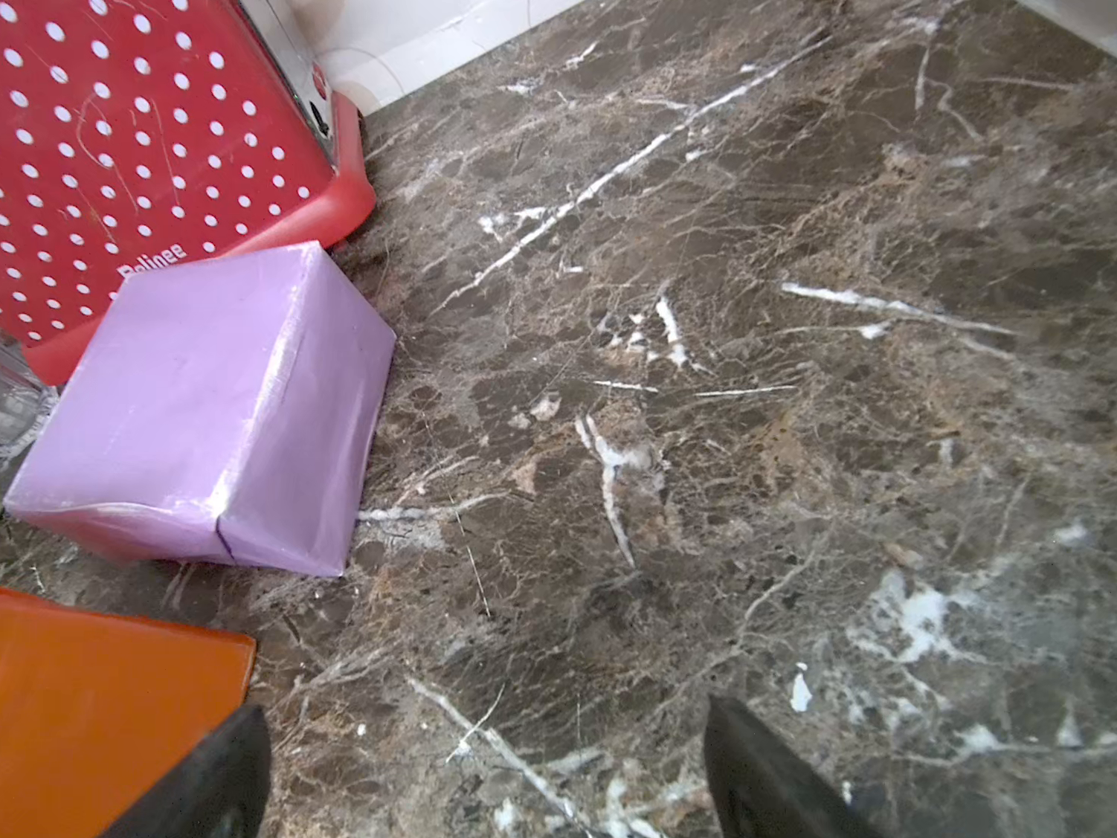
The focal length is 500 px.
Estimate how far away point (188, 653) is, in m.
0.207
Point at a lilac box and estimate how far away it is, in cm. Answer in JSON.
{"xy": [204, 444], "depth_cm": 20.1}
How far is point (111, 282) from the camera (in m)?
0.318
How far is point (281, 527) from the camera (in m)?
0.209
